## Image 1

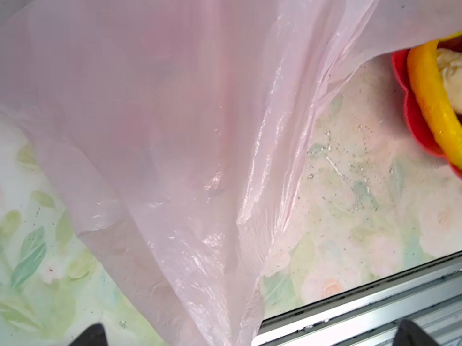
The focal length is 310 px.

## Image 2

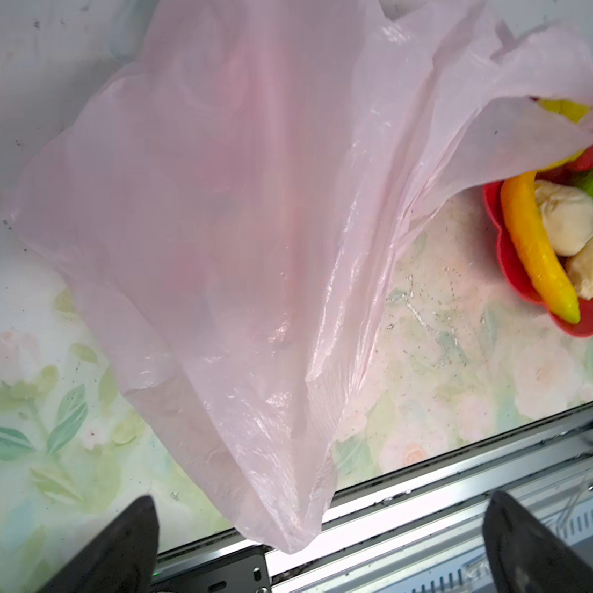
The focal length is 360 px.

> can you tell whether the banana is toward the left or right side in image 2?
right
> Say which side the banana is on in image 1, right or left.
right
